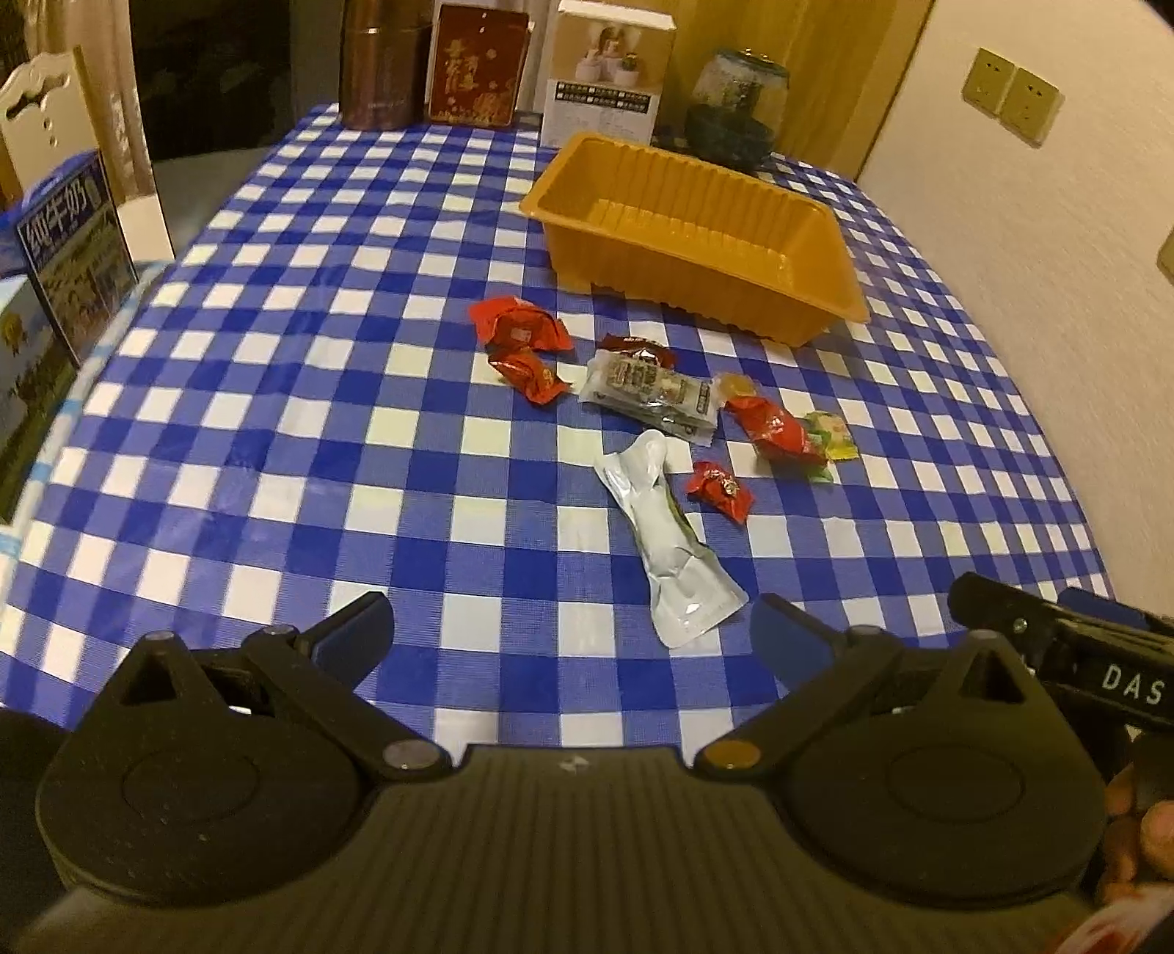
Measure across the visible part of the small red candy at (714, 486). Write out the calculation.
Actual size ~ 4.0 cm
Endpoints: (693, 473), (751, 508)
Size in pixels = sqrt((751 - 693)**2 + (508 - 473)**2) = 68 px
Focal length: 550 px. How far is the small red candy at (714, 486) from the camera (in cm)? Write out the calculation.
Depth = focal length * actual size / size in pixels = 550 * 4.0 / 68 = 32.4 cm
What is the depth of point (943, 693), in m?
0.064
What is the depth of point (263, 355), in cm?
32.2
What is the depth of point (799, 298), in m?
0.357
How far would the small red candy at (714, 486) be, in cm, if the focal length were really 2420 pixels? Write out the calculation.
Depth = focal length * actual size / size in pixels = 2420 * 4.0 / 68 = 142.4 cm
